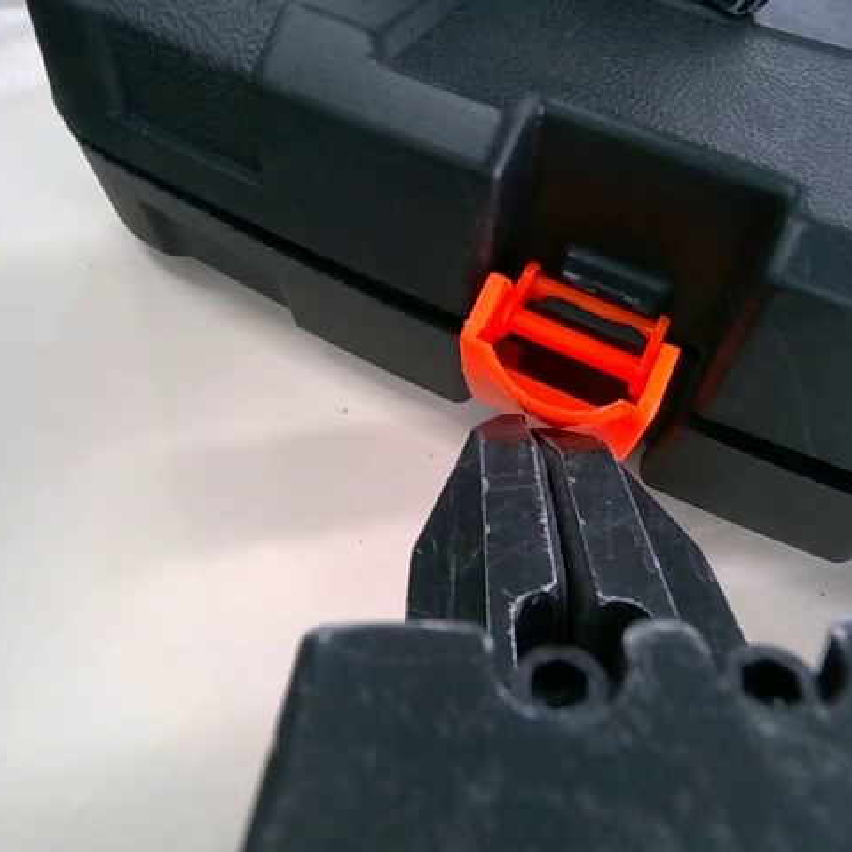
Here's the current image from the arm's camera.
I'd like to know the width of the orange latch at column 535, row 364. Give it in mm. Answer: Around 20 mm, I'd say.
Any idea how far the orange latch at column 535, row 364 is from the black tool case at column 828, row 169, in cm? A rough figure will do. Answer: Close to 5 cm.
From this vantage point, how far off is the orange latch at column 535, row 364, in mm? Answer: Looks like 103 mm.
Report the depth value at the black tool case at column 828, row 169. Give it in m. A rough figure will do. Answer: Roughly 0.09 m from the viewpoint.
